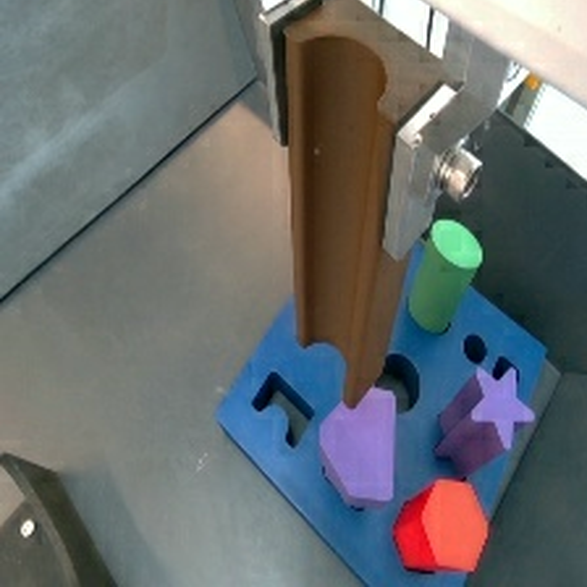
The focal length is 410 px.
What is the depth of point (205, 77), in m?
0.558
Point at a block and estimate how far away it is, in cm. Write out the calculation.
Position in the image: (355, 446)
Edges: (321, 448), (394, 448)
Size in the image = 394 − 321 = 73 px
Real size ≈ 4.7 cm
Distance from the camera = focal length × real size ÷ size in the image = 410 × 4.7 ÷ 73 = 26.4 cm
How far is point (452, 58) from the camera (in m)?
0.107
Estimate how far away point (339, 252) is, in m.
0.182
